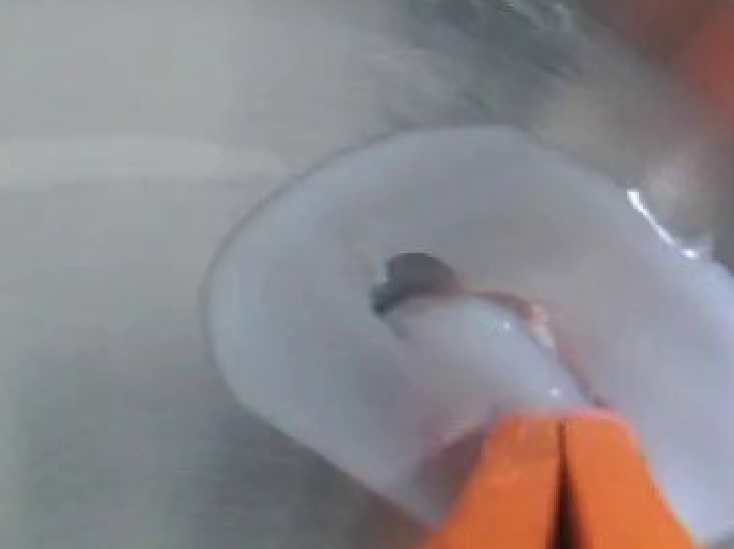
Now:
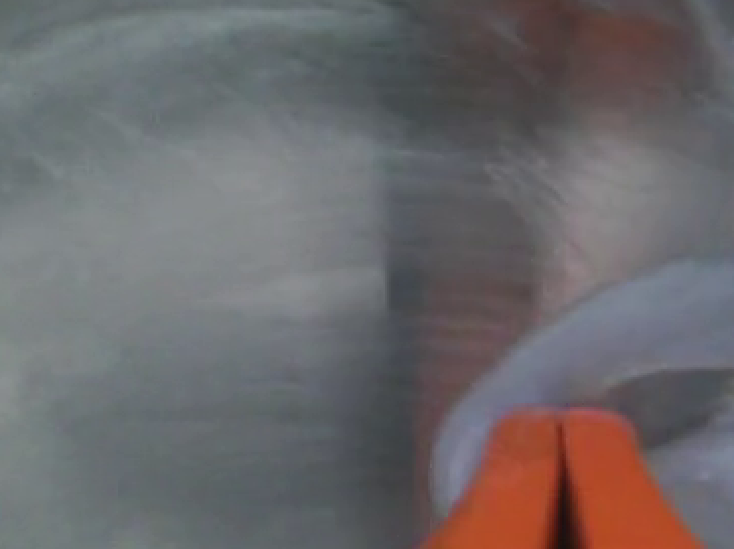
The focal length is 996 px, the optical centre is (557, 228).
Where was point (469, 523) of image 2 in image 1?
on the gripper
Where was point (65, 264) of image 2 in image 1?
out of view
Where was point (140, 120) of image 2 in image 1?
out of view
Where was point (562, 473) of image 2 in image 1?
on the gripper
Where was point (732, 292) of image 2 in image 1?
[472, 157]
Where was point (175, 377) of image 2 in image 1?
out of view
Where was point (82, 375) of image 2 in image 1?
out of view
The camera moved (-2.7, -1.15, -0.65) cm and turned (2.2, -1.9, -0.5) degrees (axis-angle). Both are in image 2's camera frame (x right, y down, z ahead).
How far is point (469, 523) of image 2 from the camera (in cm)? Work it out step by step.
Match in image 1: it moves with the camera, so can't triangulate
Estimated depth ~ 8.9 cm
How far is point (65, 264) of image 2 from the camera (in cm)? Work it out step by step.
Match in image 1: out of view, so can't triangulate
Estimated depth ~ 11.2 cm
